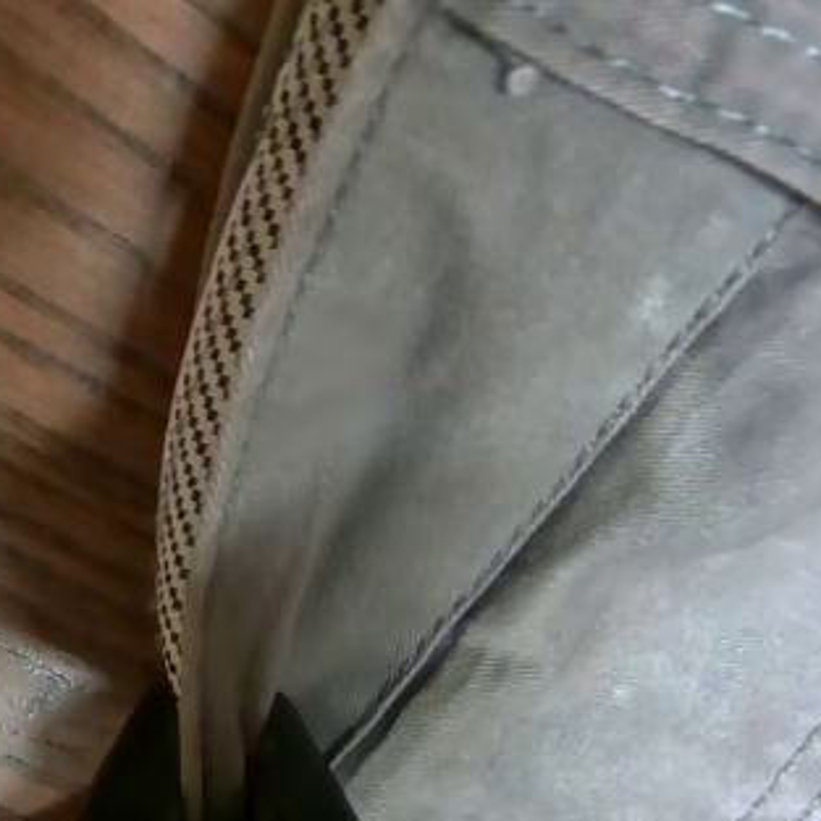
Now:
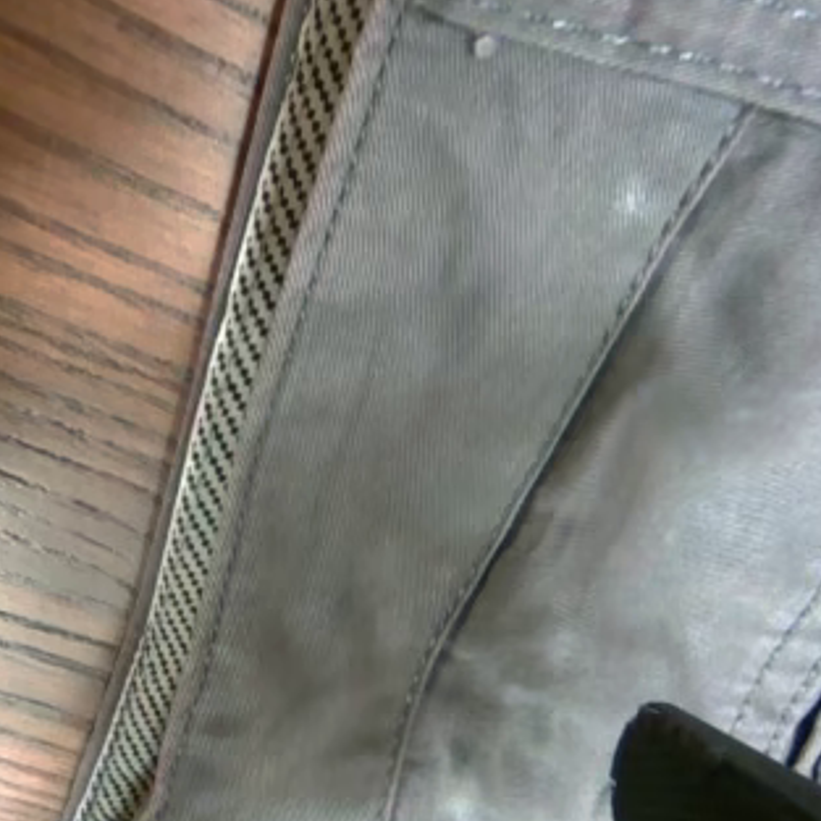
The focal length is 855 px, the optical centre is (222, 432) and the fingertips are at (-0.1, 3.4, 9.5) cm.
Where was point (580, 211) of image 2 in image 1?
[594, 312]
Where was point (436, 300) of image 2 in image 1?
[396, 395]
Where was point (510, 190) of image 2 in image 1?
[518, 275]
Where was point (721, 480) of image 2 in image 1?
[686, 635]
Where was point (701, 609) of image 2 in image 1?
[648, 789]
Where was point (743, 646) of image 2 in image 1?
out of view
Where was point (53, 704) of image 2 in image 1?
out of view
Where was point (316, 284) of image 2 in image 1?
[272, 372]
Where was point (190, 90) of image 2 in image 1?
[135, 102]
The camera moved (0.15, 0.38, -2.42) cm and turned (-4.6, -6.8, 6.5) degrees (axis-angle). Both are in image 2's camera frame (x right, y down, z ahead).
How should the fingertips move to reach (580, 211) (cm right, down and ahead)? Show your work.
Same point in image 1: (594, 312)
Lens distortion: small
Corrected for the turn = (594, 312) rotated by (4.6, 6.8, -6.5) degrees = (708, 180)
Parallax in x = 708 - 580 = 128 px
Pixels from centre = 708 - 222 = 486 px
Depth = (focal length × move right - pixels from centre × move ahead) / parallax = (855 × 0.15 - 486 × (-2.42)) / 128 = (128.25 - (-1176.12)) / 128 = 1304.37 / 128 = 10.2 cm
Right of the camera = (x - centre x) × depth / focal length = (580 - 222) × 10.2 / 855 = 4.3 cm
Down from the camera = (y - centre y) × depth / focal length = (211 - 432) × 10.2 / 855 = -2.6 cm
Offset = (right, down, depth) - fingertips = (4.3, -2.6, 10.2) - (-0.1, 3.4, 9.5) = (4.4, -6.0, 0.7) cm
Between the fingers? no
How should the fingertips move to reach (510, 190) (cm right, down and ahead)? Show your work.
Same point in image 1: (518, 275)
Lens distortion: small
Corrected for the turn = (518, 275) rotated by (4.6, 6.8, -6.5) degrees = (619, 152)
Parallax in x = 619 - 510 = 109 px
Pixels from centre = 619 - 222 = 397 px
Depth = (focal length × move right - pixels from centre × move ahead) / parallax = (855 × 0.15 - 397 × (-2.42)) / 109 = (128.25 - (-960.74)) / 109 = 1088.99 / 109 = 10.0 cm
Right of the camera = (x - centre x) × depth / focal length = (510 - 222) × 10.0 / 855 = 3.4 cm
Down from the camera = (y - centre y) × depth / focal length = (190 - 432) × 10.0 / 855 = -2.8 cm
Offset = (right, down, depth) - fingertips = (3.4, -2.8, 10.0) - (-0.1, 3.4, 9.5) = (3.5, -6.2, 0.5) cm
Between the fingers? no
